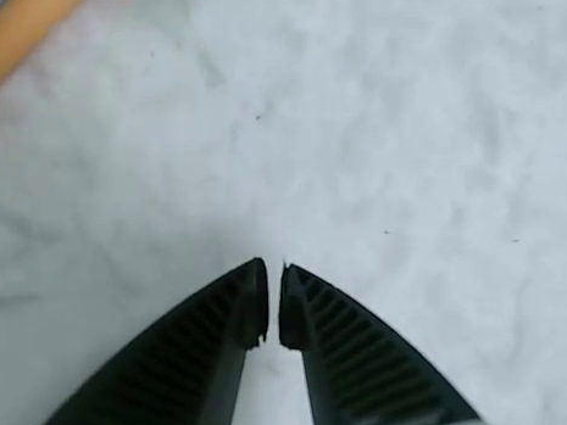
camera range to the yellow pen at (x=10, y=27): 140 millimeters
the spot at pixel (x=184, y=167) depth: 160 millimeters
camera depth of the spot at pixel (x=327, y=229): 157 millimeters
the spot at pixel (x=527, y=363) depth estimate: 152 millimeters
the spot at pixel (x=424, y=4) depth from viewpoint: 171 millimeters
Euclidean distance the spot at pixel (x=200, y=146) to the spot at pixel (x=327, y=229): 44 millimeters
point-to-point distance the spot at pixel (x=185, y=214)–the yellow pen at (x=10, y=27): 63 millimeters
